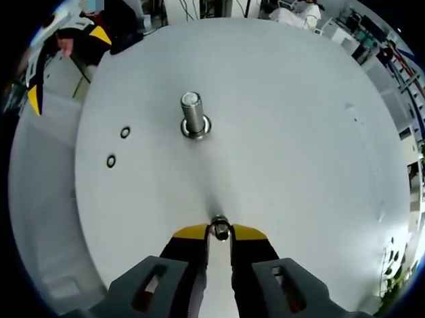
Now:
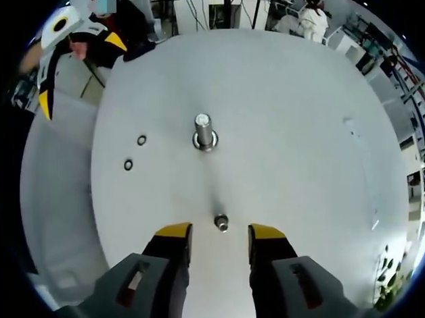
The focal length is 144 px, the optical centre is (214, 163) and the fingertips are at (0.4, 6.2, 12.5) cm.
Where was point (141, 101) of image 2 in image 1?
[126, 92]
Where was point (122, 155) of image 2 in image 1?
[105, 151]
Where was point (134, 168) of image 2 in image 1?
[117, 164]
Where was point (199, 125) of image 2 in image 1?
[186, 106]
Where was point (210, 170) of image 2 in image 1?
[203, 161]
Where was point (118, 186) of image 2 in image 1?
[100, 186]
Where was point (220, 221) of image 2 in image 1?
[218, 222]
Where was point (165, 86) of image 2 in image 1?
[152, 74]
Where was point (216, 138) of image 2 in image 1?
[208, 123]
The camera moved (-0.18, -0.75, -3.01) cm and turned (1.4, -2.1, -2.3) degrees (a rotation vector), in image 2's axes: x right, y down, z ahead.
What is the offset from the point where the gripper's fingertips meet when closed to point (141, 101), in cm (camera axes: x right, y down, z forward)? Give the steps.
In image 1: (126, 92)
Lens distortion: too large to triangulate
Depth ≈ 24.0 cm
Right of the camera ≈ -14.4 cm
Down from the camera ≈ -12.2 cm
From the fingertips = (right, down, depth) - fingertips = (-14.4, -12.2, 24.0) - (0.4, 6.2, 12.5) = (-14.8, -18.4, 11.5) cm
Is that point where the fingertips would close? no
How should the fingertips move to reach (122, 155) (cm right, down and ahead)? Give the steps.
In image 1: (105, 151)
Lens distortion: too large to triangulate
Depth ≈ 21.0 cm
Right of the camera ≈ -15.5 cm
Down from the camera ≈ -1.3 cm
From the fingertips = (right, down, depth) - fingertips = (-15.5, -1.3, 21.0) - (0.4, 6.2, 12.5) = (-15.9, -7.5, 8.5) cm
Is that point where the fingertips would close? no
